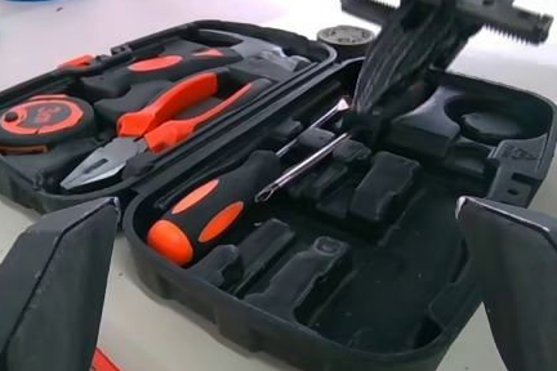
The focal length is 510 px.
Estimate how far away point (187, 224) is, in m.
0.210
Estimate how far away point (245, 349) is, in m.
0.188
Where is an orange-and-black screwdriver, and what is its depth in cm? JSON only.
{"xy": [185, 236], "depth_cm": 20.6}
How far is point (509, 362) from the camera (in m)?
0.085
